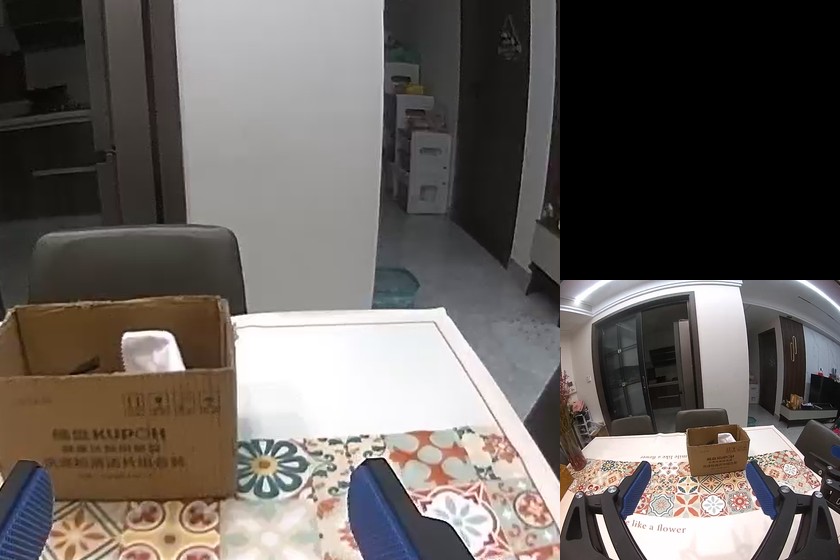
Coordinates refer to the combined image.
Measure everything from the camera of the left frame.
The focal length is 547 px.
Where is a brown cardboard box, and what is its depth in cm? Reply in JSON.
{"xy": [107, 412], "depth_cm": 45.6}
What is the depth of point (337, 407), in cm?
62.8
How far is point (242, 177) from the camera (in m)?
1.560
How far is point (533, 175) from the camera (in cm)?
232.6
